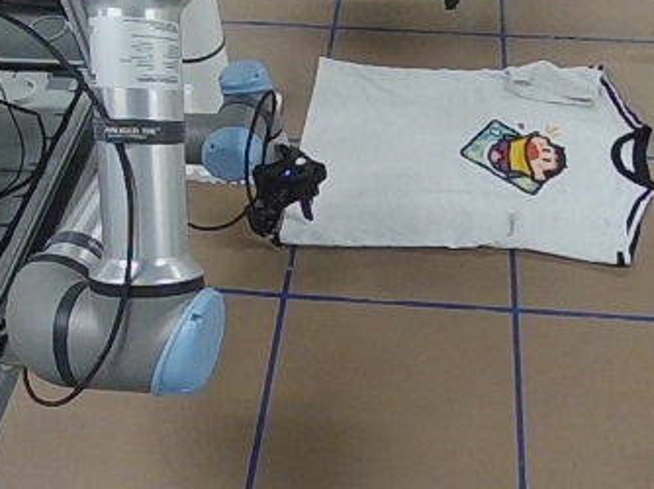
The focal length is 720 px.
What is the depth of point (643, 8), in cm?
177.3
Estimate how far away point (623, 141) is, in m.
1.470
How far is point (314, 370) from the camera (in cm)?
116.5
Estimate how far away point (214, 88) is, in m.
1.336
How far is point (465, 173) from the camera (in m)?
1.429
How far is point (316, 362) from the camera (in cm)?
117.6
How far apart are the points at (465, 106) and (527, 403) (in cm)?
71.1
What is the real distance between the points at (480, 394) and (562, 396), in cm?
13.0
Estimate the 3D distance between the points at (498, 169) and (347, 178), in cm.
30.0
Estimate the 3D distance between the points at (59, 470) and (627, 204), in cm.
108.8
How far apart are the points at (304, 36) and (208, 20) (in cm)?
49.5
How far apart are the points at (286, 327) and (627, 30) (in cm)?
113.2
